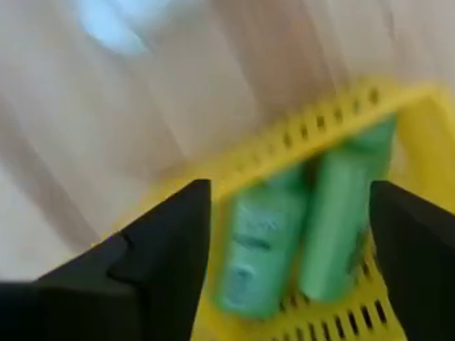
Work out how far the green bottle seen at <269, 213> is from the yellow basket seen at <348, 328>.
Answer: approximately 7.8 cm
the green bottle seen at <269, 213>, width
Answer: approximately 2.9 cm
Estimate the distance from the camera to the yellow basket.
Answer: approximately 20.4 cm
